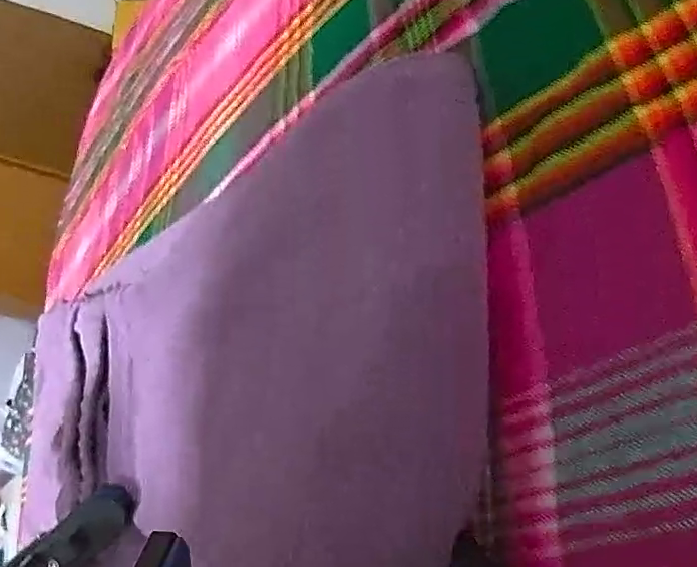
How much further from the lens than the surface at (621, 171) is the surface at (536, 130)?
2.2 centimeters
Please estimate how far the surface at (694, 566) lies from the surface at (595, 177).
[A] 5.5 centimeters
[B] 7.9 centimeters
B
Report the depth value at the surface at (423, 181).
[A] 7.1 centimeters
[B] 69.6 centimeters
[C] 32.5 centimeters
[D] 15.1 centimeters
D
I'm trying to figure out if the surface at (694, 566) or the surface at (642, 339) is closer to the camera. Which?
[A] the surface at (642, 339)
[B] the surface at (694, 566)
B
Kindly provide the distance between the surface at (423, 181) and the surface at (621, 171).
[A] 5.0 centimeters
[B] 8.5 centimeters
A
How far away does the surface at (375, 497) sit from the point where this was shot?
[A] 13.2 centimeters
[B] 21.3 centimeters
A
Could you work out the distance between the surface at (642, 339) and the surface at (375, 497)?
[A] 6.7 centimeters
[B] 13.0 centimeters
A
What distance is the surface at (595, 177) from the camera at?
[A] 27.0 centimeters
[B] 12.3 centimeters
B
